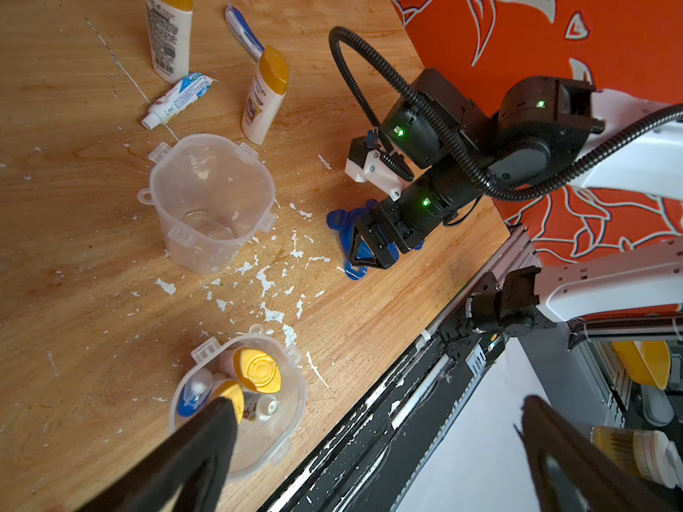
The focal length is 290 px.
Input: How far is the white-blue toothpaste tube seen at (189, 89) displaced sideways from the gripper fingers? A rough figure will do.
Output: Roughly 22 cm left.
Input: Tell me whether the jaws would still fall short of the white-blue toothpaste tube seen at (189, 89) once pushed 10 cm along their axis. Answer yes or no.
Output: yes
